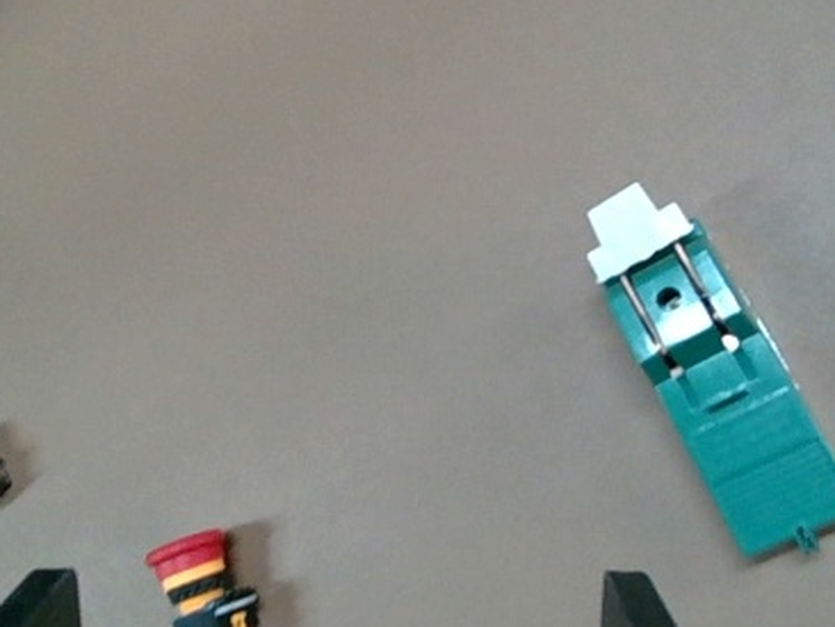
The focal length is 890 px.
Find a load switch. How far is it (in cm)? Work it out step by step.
Location: (724, 379)
Edge pixels: (617, 191), (811, 545)
Size in the image = √((811 − 617)² + (545 − 191)²) = 404 px
Actual size ≈ 14.1 cm
Distance from the camera = focal length × actual size ÷ size in the image = 890 × 14.1 ÷ 404 = 31.1 cm
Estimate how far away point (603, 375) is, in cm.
36.5
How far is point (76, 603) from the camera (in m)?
0.153
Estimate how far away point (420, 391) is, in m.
0.400
